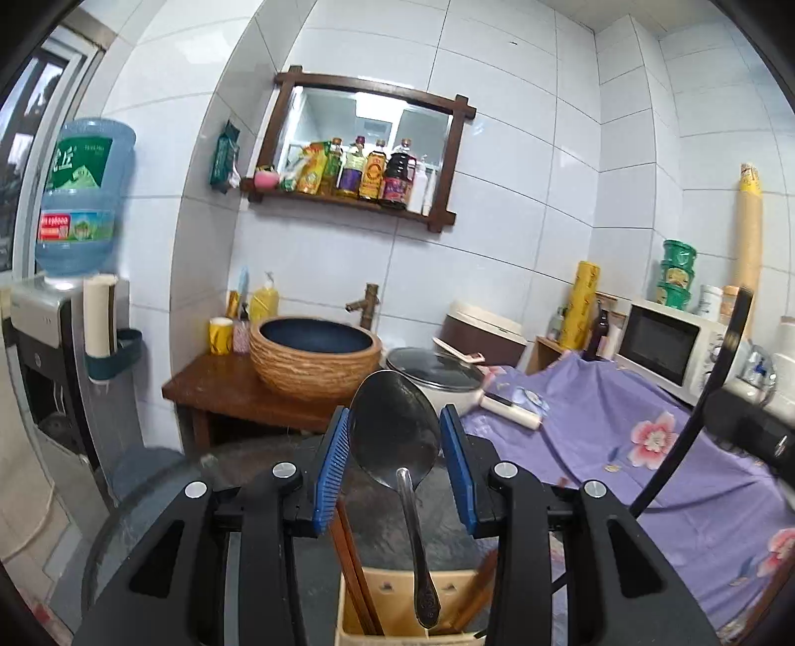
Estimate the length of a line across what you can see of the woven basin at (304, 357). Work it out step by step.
Physical span ≈ 33.9 cm
Edge pixels: (251, 358), (379, 358)
Span in pixels = 379 - 251 = 128 px
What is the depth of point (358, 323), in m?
1.103
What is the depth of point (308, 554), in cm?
33.2
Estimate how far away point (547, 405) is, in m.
0.793
